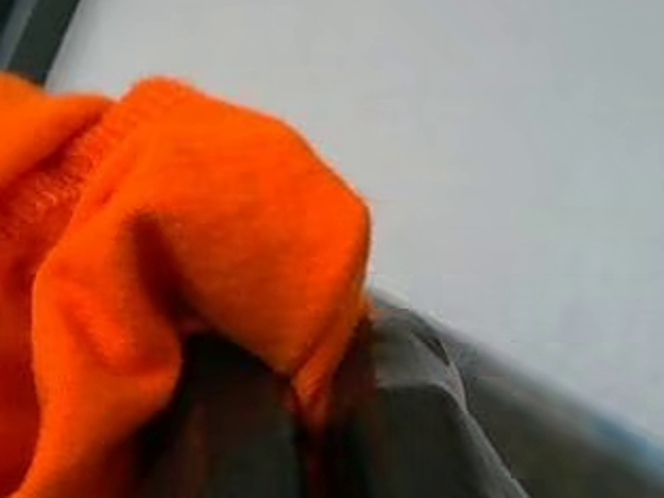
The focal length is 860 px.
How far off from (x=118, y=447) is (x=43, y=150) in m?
0.029

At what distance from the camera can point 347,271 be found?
0.076m

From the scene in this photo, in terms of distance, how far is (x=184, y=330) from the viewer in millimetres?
77

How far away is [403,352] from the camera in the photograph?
0.079 m

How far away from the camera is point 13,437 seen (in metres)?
0.078

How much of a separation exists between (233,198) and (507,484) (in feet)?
0.105

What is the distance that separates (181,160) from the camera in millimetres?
75

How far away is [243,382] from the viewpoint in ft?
0.239

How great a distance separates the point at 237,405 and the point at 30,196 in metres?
0.029

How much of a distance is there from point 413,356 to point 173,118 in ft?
0.102

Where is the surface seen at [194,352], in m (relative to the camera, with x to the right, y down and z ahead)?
(-0.012, 0.009, 0.076)

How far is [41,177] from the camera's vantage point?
80mm

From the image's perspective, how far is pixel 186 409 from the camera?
71 millimetres

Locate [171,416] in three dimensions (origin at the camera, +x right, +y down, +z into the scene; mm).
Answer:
(-14, 14, 72)

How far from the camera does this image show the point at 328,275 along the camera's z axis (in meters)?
0.075

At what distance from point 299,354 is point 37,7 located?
2.406 feet

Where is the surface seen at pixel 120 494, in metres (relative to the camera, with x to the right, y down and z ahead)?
(-0.018, 0.021, 0.073)

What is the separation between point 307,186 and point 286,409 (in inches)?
0.77
